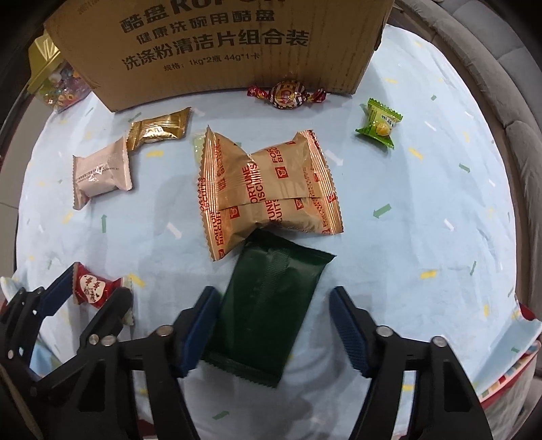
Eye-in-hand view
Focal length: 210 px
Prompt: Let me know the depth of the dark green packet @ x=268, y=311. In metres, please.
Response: Estimated at 0.110 m.

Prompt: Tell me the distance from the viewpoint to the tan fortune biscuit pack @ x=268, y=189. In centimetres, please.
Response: 9.1 cm or so.

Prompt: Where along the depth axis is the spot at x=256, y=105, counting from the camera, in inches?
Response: Its depth is about 5.5 in.

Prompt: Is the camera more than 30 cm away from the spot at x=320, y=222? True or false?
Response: False

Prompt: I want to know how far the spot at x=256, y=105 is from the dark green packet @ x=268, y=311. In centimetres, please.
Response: Just about 14.5 cm.

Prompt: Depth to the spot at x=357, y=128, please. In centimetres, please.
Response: Depth: 13.6 cm.

